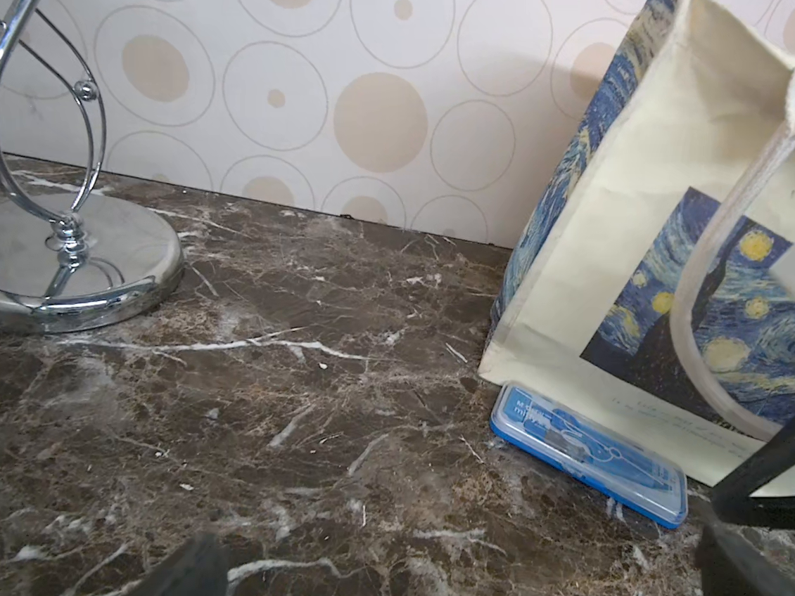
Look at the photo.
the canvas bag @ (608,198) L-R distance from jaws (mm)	right 97
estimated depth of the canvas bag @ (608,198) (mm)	311
